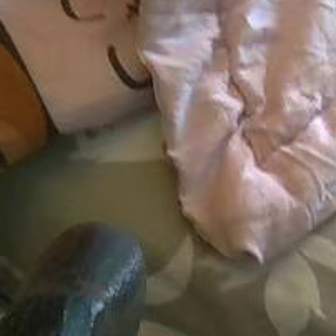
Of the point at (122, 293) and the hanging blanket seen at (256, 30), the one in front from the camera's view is the point at (122, 293).
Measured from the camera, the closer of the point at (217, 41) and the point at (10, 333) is the point at (10, 333).
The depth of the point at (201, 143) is 36 cm.
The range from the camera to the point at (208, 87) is 37 cm.
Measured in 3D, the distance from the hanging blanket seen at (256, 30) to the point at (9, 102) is 14 cm.
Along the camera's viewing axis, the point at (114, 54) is 37 cm out.
